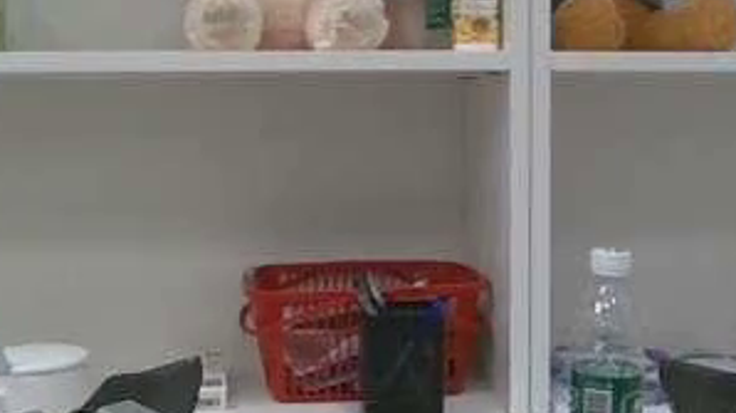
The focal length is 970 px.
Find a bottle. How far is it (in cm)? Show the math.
Pixel: (608, 359)
Edges: (574, 352), (640, 352)
Apparent size = 640 - 574 = 66 px
Real size ≈ 5.3 cm
Depth = focal length · real size / apparent size = 970 · 5.3 / 66 = 77.9 cm
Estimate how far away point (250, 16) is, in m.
0.904
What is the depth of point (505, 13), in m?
0.925
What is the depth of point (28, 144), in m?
1.093
